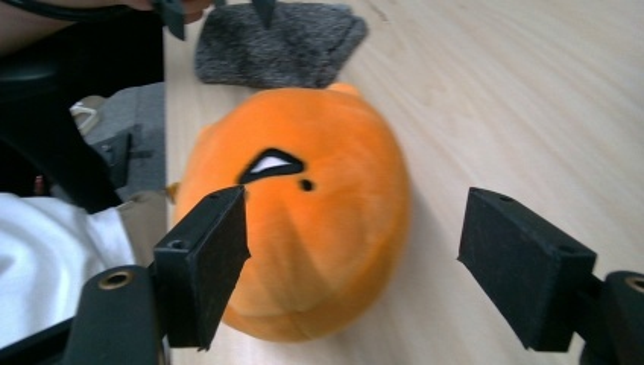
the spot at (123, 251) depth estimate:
331 mm
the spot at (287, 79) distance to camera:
323 mm
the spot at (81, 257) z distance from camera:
294 mm
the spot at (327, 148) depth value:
141 mm
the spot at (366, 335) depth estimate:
187 mm
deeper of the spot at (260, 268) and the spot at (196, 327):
the spot at (260, 268)
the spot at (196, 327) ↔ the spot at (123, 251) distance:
317 mm
